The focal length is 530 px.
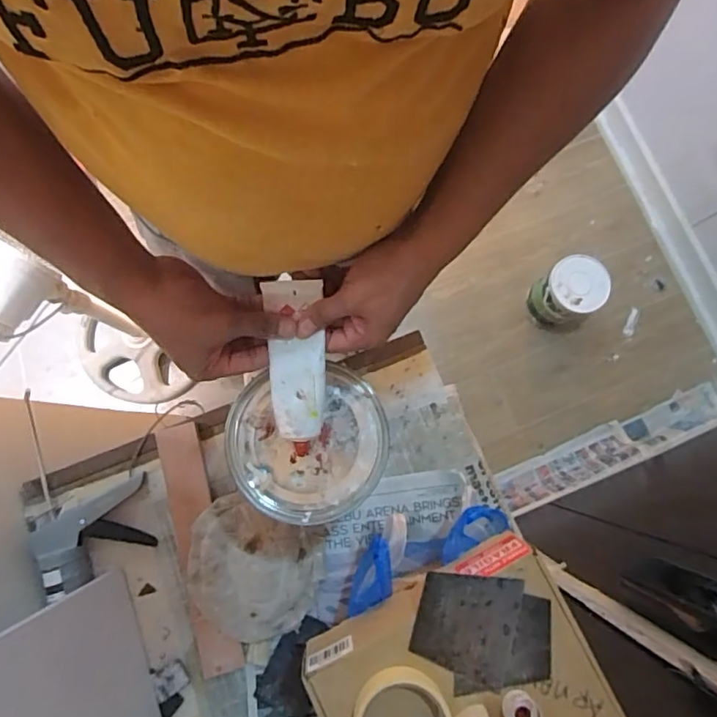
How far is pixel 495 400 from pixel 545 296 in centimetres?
38.4

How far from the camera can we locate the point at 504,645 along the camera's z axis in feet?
1.80

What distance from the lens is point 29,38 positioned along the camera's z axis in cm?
20.8

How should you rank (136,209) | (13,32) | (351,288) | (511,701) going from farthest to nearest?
(511,701) → (351,288) → (136,209) → (13,32)

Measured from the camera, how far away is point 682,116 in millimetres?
1558

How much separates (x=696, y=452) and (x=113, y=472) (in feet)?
5.67

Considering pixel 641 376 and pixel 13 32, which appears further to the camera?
pixel 641 376

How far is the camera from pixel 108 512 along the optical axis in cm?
68.9

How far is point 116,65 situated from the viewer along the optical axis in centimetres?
23.1

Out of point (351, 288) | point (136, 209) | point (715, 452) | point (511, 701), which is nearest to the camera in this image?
point (136, 209)

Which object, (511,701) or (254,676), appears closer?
(511,701)

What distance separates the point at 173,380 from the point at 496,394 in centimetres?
106.7

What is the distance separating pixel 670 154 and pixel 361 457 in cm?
169.0

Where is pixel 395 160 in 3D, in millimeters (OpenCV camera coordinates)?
(22, -123, 321)

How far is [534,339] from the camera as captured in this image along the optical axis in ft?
5.90

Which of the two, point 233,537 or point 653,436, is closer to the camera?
point 233,537

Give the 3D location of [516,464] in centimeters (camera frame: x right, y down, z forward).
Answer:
(50.9, 34.1, 173.9)

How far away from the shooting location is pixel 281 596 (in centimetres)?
68.1

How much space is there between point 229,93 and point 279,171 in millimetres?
53

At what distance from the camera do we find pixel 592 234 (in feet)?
5.89

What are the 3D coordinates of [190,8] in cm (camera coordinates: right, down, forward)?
(-6.8, -14.1, 20.4)

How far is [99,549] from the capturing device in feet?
2.23

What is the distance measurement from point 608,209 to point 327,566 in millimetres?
1625
